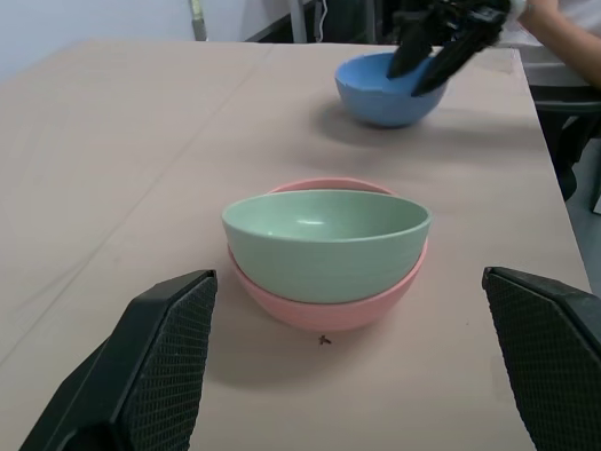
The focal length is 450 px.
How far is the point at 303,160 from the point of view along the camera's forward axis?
0.482 meters

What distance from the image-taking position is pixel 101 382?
0.061 metres

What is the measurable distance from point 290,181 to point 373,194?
0.459 ft

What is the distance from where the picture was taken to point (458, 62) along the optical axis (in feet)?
1.369

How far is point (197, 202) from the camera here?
43.3 centimetres

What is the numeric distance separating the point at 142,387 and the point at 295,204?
0.282 m

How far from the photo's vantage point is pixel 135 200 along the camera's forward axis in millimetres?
441

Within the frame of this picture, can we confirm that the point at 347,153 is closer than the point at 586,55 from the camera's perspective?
Yes

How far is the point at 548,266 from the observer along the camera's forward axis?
0.339 m

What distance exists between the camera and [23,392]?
281mm

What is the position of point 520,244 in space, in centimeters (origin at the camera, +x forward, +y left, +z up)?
(36.1, -17.7, -1.5)

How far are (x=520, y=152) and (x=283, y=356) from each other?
33.8 cm

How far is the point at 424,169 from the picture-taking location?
1.482 feet

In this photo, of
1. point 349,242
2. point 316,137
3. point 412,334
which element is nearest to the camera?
point 349,242

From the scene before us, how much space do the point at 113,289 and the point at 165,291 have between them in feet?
0.953

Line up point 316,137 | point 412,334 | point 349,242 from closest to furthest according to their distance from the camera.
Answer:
point 349,242, point 412,334, point 316,137

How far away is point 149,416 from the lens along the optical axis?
64 millimetres

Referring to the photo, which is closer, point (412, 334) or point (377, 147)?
point (412, 334)

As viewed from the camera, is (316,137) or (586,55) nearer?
(316,137)

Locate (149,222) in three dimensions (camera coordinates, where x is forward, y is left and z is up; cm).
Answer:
(41.1, 13.5, 0.2)

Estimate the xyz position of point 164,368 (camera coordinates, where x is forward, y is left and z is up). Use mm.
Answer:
(70, 21, -22)

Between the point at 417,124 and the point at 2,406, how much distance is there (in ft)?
1.525

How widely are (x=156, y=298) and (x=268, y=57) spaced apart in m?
0.724
